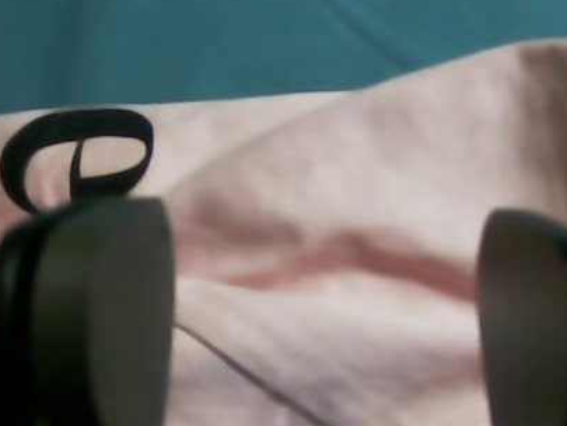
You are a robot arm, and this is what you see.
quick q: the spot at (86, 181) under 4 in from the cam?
no
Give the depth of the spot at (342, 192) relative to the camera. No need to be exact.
8 in
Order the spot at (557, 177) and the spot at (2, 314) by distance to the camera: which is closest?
the spot at (2, 314)
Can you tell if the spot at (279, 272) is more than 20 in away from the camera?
no
